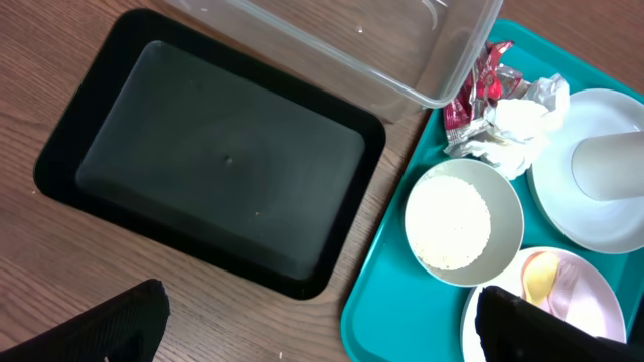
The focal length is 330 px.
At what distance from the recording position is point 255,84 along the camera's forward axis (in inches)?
13.36

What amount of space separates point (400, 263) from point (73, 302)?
0.318m

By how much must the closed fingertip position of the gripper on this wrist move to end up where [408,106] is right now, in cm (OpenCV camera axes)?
(7.5, -10.1, 19.2)

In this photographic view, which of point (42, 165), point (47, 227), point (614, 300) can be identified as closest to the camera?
point (42, 165)

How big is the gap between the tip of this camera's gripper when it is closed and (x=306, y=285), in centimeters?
24.0

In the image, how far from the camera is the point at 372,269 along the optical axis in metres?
0.338

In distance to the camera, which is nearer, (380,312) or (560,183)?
(380,312)

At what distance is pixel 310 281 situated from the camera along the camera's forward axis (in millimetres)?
327

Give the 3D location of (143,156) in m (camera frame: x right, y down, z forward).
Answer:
(-0.177, -0.026, 0.320)

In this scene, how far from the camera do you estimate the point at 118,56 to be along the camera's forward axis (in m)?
0.305

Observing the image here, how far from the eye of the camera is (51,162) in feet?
0.934

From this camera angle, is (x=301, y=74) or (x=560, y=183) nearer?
(x=301, y=74)

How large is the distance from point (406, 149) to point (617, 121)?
0.267m

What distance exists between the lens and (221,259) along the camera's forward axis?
0.319 metres

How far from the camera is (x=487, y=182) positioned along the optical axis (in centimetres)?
33.1

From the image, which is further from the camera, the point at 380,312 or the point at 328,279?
the point at 380,312

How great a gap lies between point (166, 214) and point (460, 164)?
292mm

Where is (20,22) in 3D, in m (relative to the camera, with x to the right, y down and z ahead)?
(-0.297, -0.157, 0.319)

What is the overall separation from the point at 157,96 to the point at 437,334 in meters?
0.378

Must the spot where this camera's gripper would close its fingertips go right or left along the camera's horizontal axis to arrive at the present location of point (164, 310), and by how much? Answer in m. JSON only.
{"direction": "left", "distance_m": 0.046}

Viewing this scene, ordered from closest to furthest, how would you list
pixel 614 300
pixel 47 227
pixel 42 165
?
pixel 42 165 → pixel 47 227 → pixel 614 300

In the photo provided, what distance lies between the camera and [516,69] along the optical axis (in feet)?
1.253

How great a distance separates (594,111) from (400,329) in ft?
1.124

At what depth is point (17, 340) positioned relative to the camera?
295 mm

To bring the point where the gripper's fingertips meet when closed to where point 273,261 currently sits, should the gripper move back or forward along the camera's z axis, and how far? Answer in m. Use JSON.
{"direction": "forward", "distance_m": 0.231}

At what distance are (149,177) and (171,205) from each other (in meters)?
0.035

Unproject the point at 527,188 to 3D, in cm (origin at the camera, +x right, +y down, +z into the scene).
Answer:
(23.2, 0.7, 36.8)
